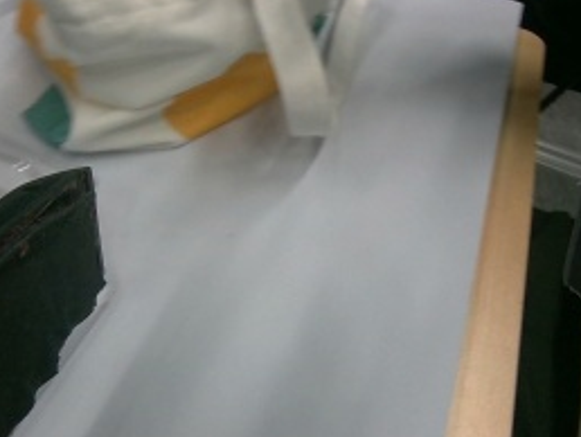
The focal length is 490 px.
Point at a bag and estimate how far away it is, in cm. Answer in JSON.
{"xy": [183, 10], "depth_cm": 25.0}
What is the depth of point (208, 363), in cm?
22.4
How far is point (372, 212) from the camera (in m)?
0.295
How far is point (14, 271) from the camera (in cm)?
6.4
